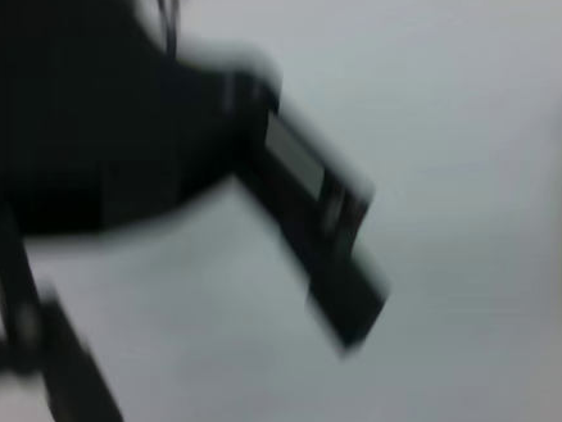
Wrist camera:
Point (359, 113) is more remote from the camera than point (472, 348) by 10 centimeters.
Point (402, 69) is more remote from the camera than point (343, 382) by 12 centimeters.
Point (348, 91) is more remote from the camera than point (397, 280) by 8 centimeters.
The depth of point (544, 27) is 43 centimeters.
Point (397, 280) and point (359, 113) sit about 11 centimeters from each other.
